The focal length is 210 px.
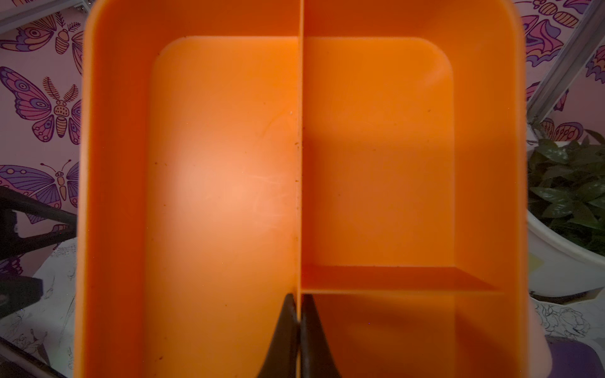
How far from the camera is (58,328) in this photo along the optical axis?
1.403ft

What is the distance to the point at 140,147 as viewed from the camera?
9.4 cm

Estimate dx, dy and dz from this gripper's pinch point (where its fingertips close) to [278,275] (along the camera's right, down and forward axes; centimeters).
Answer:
(-1.0, -1.0, 0.8)

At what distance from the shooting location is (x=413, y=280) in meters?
0.089

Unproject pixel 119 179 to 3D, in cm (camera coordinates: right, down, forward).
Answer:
(-7.2, -0.2, 8.6)

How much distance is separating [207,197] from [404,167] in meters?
0.095

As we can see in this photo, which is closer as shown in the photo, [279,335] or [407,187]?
[279,335]

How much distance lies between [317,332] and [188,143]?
3.58 inches

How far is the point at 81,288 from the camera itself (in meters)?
0.075

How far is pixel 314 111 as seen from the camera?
0.101m

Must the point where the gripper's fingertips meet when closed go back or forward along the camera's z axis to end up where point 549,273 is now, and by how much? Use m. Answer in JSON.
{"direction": "forward", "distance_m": 0.166}

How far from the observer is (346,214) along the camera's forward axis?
0.332 ft

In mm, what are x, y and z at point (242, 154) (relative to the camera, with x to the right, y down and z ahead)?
(-26, -14, 102)

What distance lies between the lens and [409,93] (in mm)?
101

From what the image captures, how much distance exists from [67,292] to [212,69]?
2.162 feet

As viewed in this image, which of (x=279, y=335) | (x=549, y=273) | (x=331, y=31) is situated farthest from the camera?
(x=549, y=273)

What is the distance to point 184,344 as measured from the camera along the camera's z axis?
3.98 inches

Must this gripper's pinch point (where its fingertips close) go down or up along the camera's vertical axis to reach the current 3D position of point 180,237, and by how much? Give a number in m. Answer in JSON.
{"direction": "up", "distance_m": 0.028}

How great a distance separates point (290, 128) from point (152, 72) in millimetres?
68

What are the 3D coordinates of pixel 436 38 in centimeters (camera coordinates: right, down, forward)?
(6.5, -6.4, 9.9)

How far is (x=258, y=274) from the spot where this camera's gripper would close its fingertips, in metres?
0.023

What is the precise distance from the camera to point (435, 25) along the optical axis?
0.308 ft

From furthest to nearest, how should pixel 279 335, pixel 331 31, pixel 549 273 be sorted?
pixel 549 273 → pixel 331 31 → pixel 279 335

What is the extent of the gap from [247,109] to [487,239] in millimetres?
117

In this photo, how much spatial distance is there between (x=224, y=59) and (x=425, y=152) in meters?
0.104

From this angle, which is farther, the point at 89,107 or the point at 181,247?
the point at 181,247
